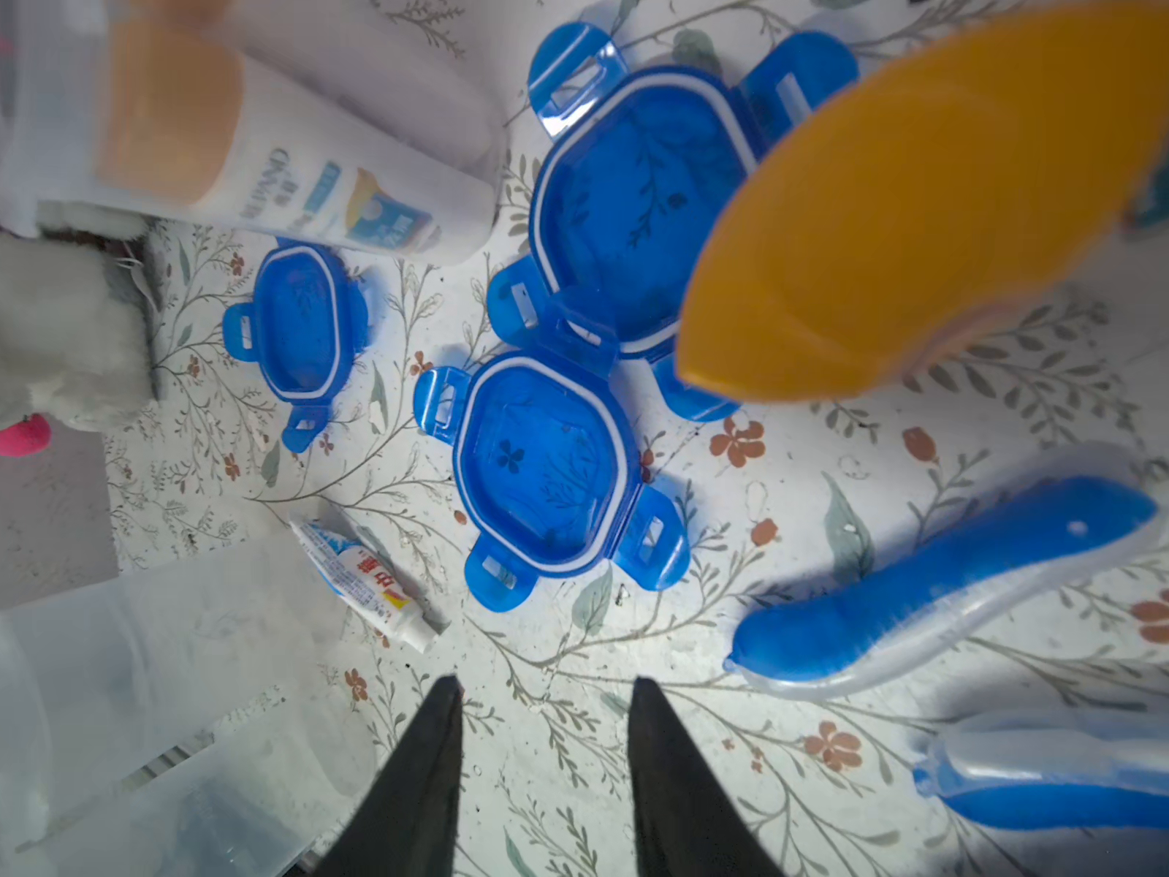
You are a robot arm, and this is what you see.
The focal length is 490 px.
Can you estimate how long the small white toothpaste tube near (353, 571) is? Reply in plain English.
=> That's around 10.1cm.
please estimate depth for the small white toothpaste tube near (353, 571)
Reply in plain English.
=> Close to 26.0cm.
